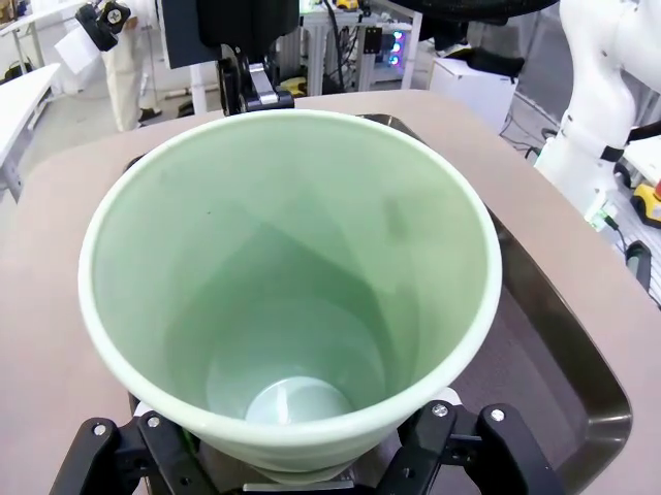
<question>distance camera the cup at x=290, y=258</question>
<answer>150mm.</answer>
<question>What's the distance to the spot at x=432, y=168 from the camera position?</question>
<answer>It's about 103mm away.</answer>
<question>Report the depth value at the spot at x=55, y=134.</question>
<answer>Roughly 2089mm from the viewpoint.</answer>
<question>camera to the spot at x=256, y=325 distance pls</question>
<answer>It's roughly 165mm from the lens.</answer>
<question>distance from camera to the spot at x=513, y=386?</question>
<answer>Close to 216mm.</answer>
